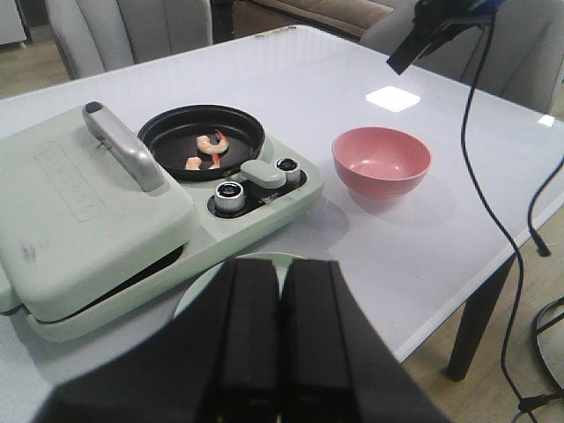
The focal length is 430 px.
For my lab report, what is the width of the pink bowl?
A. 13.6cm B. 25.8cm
A. 13.6cm
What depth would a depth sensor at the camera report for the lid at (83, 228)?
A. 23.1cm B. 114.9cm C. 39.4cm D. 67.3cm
C. 39.4cm
